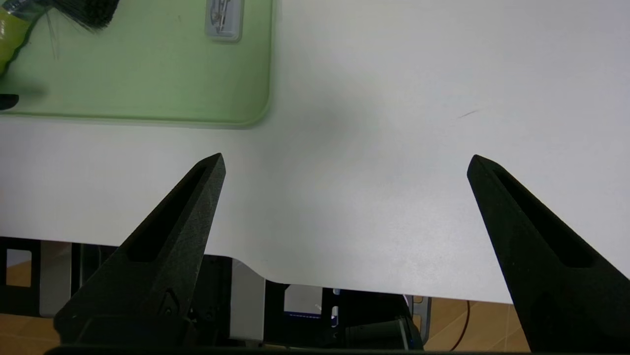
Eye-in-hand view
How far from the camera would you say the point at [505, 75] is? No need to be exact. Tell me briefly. The z-distance from the camera to the point at [505, 75] is 31 cm.
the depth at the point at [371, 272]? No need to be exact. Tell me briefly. From where the picture was taken, the point at [371, 272] is about 33 cm away.
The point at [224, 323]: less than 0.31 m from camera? Nope.
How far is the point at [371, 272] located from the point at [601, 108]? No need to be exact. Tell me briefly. distance from the point at [371, 272] to the point at [601, 108] is roughly 27 cm
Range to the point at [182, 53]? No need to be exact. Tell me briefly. The camera sees the point at [182, 53] at a depth of 34 cm.
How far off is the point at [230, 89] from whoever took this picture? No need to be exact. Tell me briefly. The point at [230, 89] sits 34 cm from the camera.
